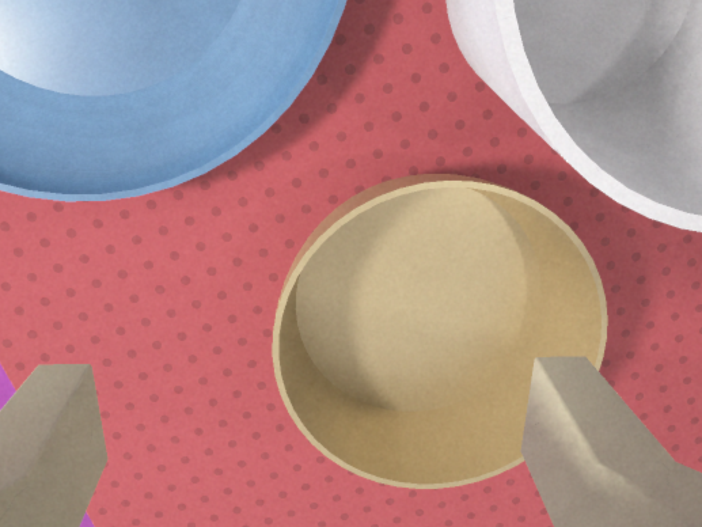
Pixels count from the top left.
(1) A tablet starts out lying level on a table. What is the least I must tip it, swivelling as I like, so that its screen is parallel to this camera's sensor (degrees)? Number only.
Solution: 20
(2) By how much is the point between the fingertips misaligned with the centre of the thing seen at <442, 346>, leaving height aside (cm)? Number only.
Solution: 8.3
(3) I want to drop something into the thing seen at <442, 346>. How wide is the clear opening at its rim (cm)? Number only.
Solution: 13.6
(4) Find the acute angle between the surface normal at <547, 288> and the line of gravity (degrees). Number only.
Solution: 74
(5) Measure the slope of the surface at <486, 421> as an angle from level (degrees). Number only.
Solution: 79
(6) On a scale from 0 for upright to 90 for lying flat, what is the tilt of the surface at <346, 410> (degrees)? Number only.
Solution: 14
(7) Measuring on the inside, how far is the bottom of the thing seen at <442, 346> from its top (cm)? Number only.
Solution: 4.7
